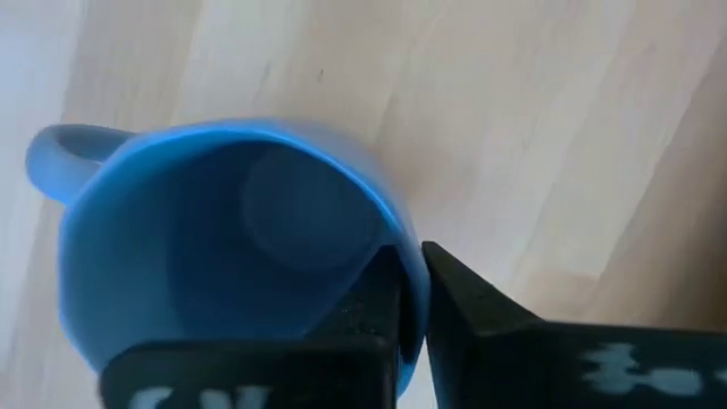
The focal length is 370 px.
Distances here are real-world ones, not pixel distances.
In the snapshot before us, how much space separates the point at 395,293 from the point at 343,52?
0.401 ft

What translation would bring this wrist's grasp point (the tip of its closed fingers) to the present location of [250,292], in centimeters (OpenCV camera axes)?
(-5.6, 1.6, 3.8)

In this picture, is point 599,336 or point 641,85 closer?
point 599,336

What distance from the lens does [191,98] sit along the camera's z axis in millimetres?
160

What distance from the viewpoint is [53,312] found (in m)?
0.175

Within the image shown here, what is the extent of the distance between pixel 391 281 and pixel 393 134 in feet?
0.333

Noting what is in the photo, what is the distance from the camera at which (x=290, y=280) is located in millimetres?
168

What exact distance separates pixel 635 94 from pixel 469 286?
0.527 ft

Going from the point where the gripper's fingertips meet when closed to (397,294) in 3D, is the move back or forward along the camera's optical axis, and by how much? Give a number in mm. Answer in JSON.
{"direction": "back", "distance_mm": 34}

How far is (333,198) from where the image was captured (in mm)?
170

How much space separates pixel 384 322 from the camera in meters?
0.064

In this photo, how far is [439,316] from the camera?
7.1cm

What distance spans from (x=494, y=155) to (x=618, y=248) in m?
0.084

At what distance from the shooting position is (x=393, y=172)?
0.173 meters

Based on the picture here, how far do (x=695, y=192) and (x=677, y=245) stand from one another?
0.093 feet

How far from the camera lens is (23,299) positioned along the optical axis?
173 millimetres

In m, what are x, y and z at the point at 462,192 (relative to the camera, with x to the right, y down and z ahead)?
(0.047, -0.006, 0.177)

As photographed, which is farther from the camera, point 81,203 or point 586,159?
point 586,159

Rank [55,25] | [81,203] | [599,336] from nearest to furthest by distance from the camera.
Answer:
[599,336] → [81,203] → [55,25]

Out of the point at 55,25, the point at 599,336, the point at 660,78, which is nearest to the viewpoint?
the point at 599,336

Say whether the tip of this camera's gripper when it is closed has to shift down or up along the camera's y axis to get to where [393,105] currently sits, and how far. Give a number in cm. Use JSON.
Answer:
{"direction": "up", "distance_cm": 6.4}

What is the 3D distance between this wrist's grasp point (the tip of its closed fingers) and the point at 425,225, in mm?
73

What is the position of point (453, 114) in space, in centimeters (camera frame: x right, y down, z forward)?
(4.2, -4.2, 17.0)

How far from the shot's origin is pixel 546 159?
0.178 m

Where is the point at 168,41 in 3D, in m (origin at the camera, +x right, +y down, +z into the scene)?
(-0.082, -0.069, 0.155)

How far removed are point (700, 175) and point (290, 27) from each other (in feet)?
0.693
